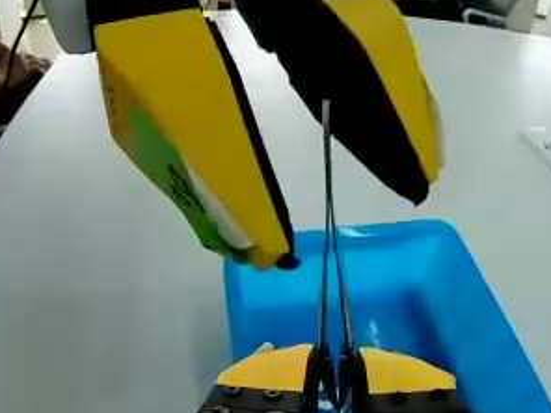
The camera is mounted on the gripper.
please estimate depth for point (222, 229)
Give it in cm.
about 6.9 centimetres

Which has more distance from the camera: point (187, 86) or point (525, 121)?
point (525, 121)

camera to point (84, 155) distance pls
Give it in cm.
about 32.2 centimetres

Please tell me whether point (47, 49) or point (494, 328) is farther from the camera.
point (47, 49)

Straight-line distance, point (494, 328) to point (386, 332)? Give it in cm.
about 6.4 centimetres

Along the viewing direction, how far away is point (386, 332)? Give it in cm.
about 20.6 centimetres

